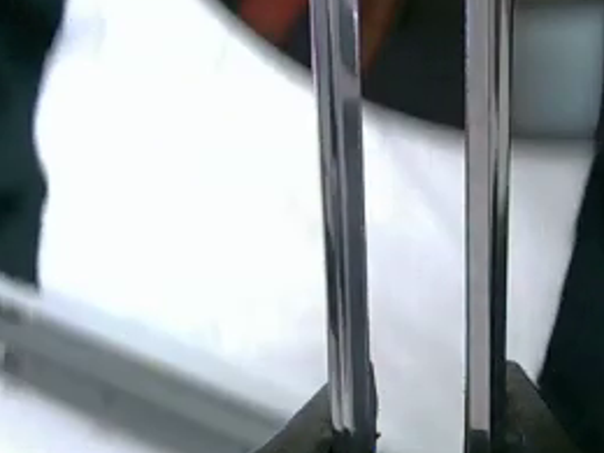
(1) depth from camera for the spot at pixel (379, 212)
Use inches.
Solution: I'd estimate 9.4 inches.
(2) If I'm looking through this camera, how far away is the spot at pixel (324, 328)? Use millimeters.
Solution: The spot at pixel (324, 328) sits about 259 millimeters away.
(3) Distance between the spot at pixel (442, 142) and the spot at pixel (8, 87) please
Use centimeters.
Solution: Close to 13.4 centimeters.
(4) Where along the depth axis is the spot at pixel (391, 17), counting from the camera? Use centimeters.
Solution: 20.8 centimeters.
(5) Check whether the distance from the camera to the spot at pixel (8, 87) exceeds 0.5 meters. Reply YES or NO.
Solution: NO.
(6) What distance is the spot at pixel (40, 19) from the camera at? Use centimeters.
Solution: Approximately 27.5 centimeters.
